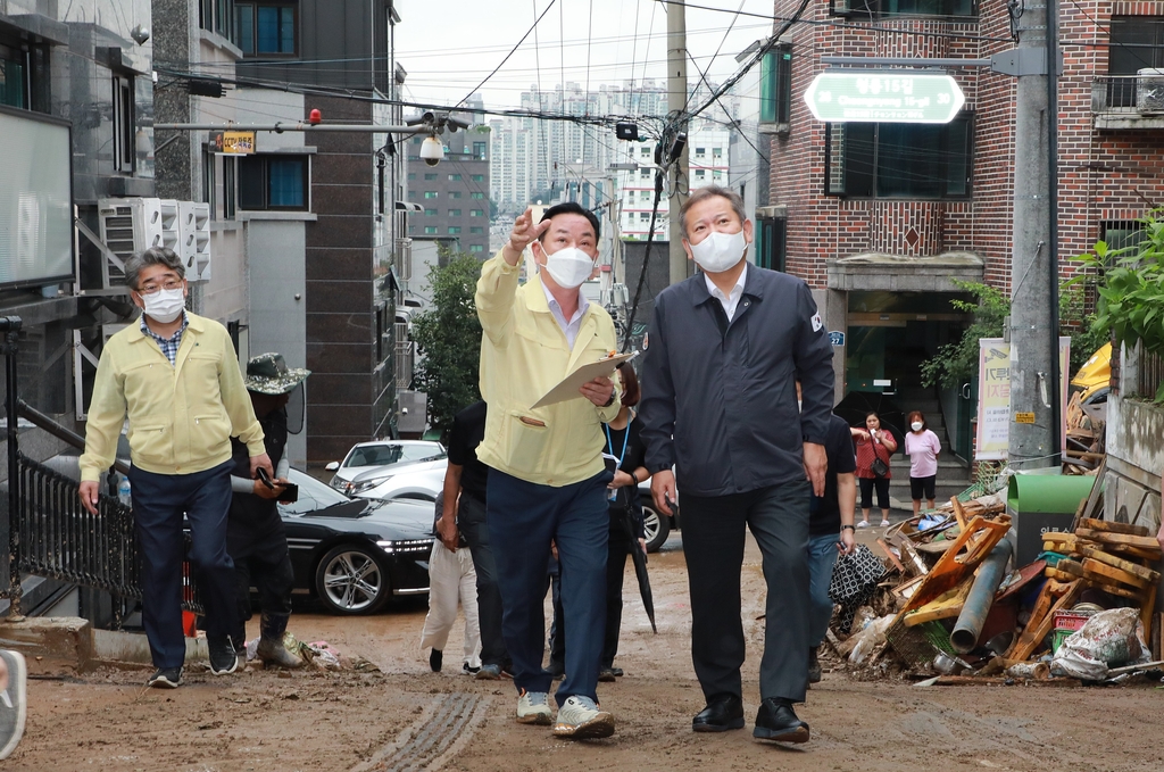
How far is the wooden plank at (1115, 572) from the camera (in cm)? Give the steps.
Endpoints: (1082, 564), (1147, 587)
Physical size ≈ 39.9 cm
Apparent size = √((1147 - 1082)² + (587 - 564)²) = 69 px
Focal length ≈ 1290 px
Depth = focal length × physical size / apparent size = 1290 × 39.9 / 69 = 746.0 cm
